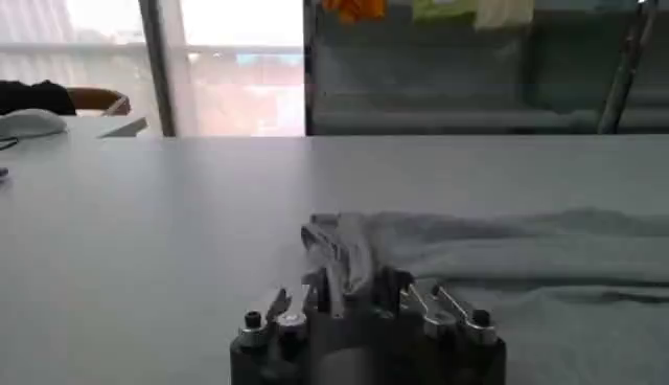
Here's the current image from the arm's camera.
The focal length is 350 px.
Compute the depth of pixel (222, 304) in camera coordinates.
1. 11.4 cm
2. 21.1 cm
2.
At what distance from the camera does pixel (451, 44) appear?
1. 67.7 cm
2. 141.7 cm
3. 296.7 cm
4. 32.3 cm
2.
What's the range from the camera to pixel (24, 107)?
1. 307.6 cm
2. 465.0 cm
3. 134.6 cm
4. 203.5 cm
3.
